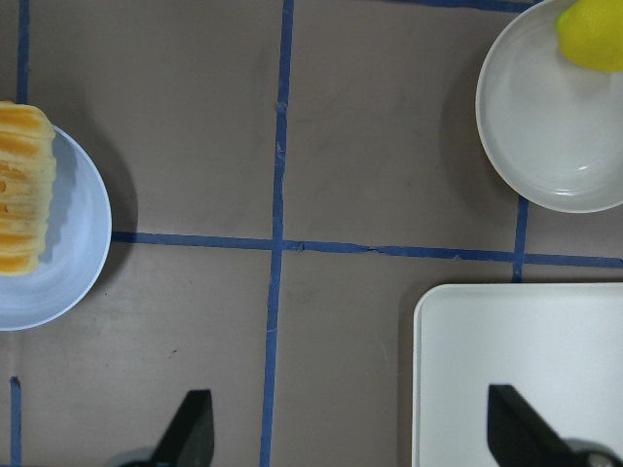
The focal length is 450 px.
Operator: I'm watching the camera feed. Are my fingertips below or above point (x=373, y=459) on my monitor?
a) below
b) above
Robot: b
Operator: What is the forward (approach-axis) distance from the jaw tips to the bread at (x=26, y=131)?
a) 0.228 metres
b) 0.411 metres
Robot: a
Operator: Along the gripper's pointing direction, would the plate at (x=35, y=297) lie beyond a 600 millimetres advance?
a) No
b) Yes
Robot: a
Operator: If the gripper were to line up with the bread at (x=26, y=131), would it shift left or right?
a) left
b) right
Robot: a
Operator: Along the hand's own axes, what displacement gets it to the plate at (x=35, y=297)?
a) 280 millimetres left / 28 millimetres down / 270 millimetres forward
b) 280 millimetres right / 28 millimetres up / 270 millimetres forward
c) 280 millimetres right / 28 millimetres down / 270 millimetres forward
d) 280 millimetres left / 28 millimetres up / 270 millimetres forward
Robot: a
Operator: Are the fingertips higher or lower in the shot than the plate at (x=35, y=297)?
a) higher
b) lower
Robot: b
